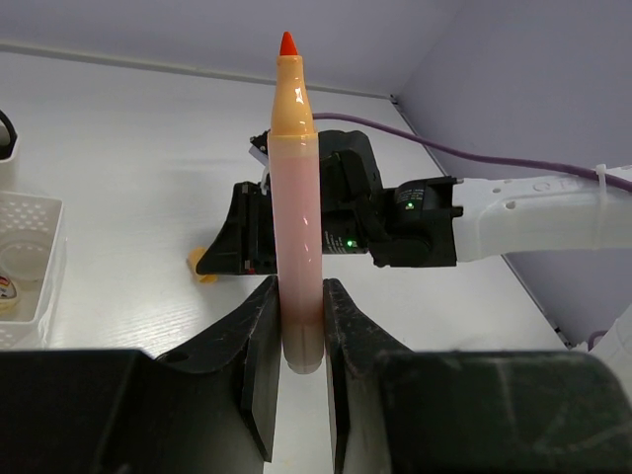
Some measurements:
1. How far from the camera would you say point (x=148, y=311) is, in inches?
16.5
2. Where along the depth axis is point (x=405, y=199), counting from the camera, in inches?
13.9
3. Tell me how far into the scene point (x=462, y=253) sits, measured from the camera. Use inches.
13.2
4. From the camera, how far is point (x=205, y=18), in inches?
25.5
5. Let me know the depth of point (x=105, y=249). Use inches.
17.1
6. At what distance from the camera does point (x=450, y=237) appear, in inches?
13.0
